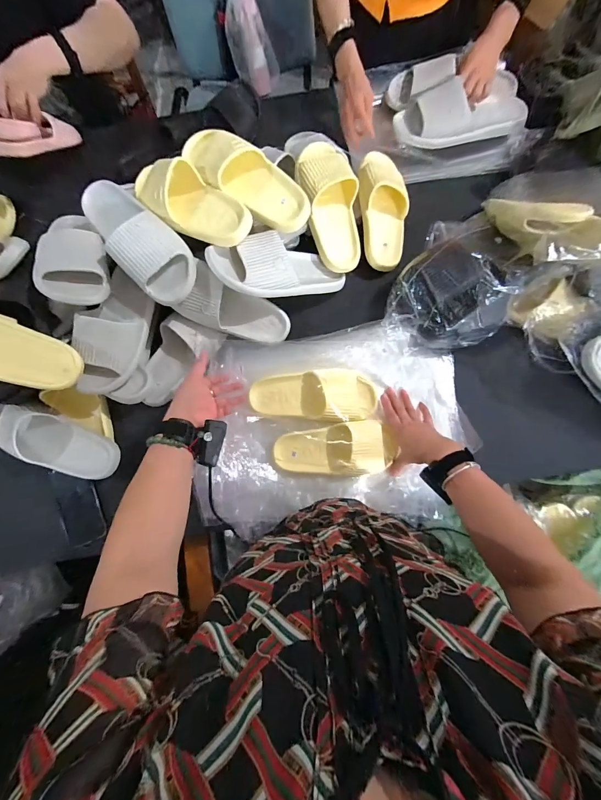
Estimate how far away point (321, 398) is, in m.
0.571
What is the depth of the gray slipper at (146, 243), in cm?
55.9
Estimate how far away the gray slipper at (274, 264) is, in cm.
61.3
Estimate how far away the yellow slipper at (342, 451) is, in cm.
58.9
